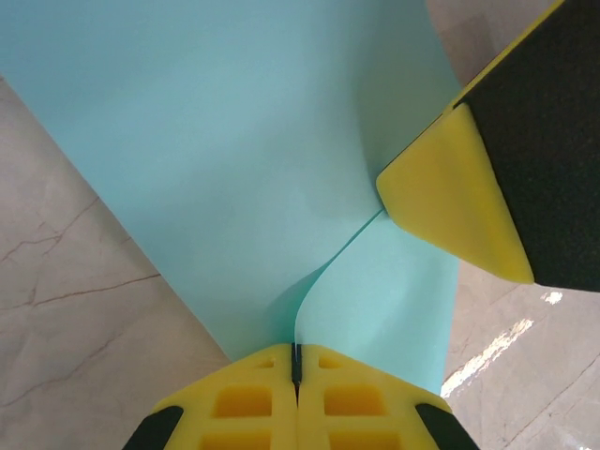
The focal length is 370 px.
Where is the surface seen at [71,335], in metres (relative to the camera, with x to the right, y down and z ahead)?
(-0.047, 0.023, 0.077)

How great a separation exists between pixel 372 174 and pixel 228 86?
0.140ft

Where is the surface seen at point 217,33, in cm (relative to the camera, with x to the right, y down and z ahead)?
(-1.7, -4.3, 8.2)

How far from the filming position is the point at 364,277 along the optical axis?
0.325 feet

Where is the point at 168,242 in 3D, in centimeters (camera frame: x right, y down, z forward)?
(-2.8, 0.4, 8.2)

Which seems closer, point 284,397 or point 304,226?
point 284,397

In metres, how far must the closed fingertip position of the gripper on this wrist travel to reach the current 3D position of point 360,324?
0.020

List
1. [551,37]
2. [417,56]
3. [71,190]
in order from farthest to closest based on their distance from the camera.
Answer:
[417,56] → [71,190] → [551,37]

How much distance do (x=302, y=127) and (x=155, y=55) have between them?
0.036 meters

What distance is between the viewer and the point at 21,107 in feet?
0.233

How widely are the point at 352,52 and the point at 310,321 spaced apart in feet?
0.227

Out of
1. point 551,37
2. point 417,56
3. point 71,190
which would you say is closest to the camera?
point 551,37

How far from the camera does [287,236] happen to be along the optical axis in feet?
0.299

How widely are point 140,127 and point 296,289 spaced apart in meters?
0.052

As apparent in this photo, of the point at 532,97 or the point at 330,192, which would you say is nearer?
the point at 532,97

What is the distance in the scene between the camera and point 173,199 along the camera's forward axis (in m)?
0.082

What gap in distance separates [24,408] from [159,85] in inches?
2.88

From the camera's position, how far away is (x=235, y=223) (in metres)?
0.087

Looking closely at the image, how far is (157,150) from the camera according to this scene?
0.261 ft

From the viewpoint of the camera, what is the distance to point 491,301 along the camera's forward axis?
0.117 metres

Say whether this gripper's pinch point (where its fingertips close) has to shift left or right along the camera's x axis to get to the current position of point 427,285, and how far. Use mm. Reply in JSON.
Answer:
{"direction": "right", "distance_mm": 37}

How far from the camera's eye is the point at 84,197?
0.250 ft

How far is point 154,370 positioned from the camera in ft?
0.274

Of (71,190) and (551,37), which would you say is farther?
(71,190)

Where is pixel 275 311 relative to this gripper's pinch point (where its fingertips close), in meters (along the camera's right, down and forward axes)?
(-0.006, -0.014, -0.001)

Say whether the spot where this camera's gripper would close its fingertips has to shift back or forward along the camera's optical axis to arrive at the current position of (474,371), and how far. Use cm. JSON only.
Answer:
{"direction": "forward", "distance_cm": 2.4}
